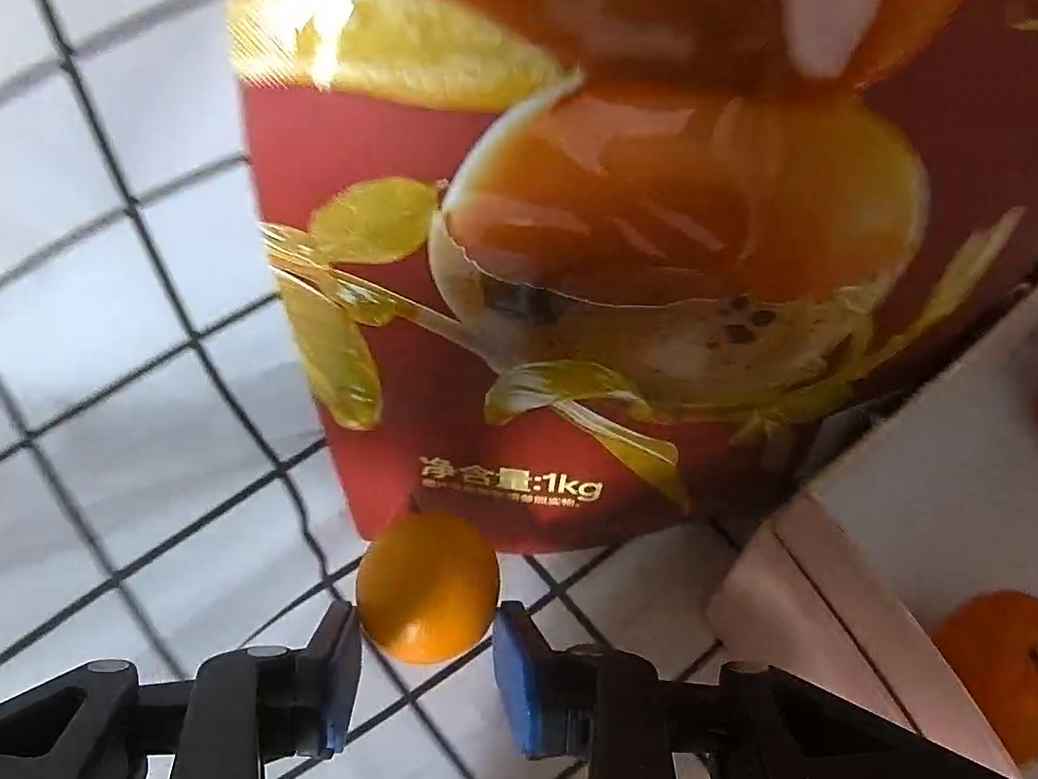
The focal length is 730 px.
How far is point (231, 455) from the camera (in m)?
0.170
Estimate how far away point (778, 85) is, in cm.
7.8
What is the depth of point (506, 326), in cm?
12.1
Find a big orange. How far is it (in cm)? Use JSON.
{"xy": [1009, 646], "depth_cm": 12.3}
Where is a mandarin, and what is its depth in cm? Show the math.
Location: (426, 593)
Opposite edges: (427, 513), (427, 662)
Apparent size = 662 - 513 = 149 px
Actual size: about 3.1 cm
Distance from the camera = focal length * actual size / apparent size = 730 * 3.1 / 149 = 15.2 cm
